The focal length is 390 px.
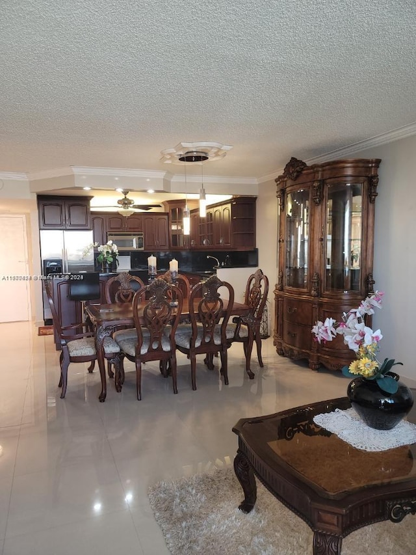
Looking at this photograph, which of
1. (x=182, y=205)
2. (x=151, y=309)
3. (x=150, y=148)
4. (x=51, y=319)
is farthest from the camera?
(x=182, y=205)

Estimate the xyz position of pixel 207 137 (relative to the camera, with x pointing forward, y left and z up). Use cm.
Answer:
(387, 1, 138)

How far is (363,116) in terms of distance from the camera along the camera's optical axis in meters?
3.34

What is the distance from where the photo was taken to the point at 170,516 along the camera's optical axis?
1998mm

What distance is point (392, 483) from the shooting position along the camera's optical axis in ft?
4.91

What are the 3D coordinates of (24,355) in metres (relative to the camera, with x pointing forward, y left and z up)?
(5.20, 2.44, -1.04)

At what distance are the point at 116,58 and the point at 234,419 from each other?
267cm

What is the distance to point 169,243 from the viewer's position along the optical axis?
8.75 meters

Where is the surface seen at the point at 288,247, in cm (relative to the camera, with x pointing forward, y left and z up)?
(481, -100, 37)

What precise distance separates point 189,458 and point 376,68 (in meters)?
2.73

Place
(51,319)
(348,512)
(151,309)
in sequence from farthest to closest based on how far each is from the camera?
(51,319)
(151,309)
(348,512)

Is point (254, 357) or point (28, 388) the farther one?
point (254, 357)

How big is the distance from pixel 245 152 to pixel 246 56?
7.56 ft

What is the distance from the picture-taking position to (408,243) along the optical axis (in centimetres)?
381

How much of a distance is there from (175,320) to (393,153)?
2.73 meters

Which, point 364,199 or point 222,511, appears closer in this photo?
point 222,511

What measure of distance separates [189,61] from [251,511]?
248 cm

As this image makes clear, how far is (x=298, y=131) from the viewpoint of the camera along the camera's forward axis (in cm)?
374

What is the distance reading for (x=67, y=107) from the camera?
9.81 ft

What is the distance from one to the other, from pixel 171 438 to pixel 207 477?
0.60 metres

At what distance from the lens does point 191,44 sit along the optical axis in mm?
2070

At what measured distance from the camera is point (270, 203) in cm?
594

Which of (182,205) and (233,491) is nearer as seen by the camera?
(233,491)
